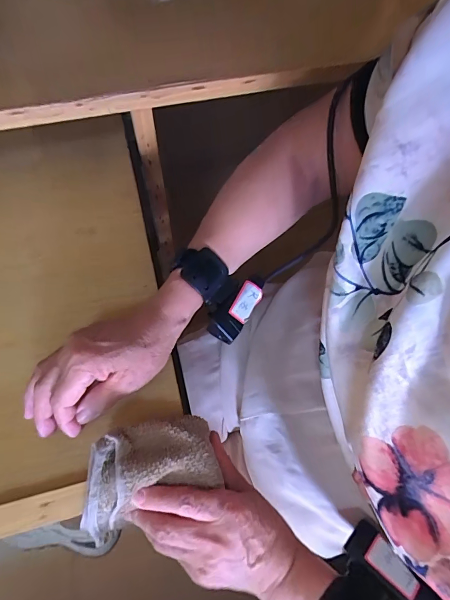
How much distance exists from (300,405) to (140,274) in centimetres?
21.4

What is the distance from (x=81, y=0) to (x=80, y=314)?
397mm

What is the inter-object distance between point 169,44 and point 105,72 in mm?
151

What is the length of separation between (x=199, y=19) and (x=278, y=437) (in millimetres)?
543

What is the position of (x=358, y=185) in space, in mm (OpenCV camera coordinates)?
(81, -69, 219)

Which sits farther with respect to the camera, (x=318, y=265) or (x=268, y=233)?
(x=318, y=265)

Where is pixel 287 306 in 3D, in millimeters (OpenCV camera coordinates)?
(72, 7, 418)

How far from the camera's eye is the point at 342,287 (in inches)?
9.35

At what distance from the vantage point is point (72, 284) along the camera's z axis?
1.239ft

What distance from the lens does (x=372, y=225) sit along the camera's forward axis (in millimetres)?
223

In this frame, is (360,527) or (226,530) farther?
(360,527)

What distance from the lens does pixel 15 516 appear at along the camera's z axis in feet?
0.905

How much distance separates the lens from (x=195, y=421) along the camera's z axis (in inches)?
12.17

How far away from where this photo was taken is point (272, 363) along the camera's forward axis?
1.311 ft

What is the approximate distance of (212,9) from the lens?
1.555 feet

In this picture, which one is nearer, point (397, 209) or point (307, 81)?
point (397, 209)

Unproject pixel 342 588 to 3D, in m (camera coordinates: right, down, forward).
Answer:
(0.092, 0.227, 0.285)

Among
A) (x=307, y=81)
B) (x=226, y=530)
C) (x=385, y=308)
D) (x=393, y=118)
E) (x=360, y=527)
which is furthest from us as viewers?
(x=307, y=81)

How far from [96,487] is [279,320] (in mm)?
245

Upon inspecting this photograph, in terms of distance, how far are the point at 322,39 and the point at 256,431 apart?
0.624 m

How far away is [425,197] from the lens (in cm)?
21.2

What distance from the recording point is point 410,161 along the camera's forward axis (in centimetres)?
20.6

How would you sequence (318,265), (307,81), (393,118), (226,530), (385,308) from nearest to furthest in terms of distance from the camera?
(393,118)
(385,308)
(226,530)
(307,81)
(318,265)
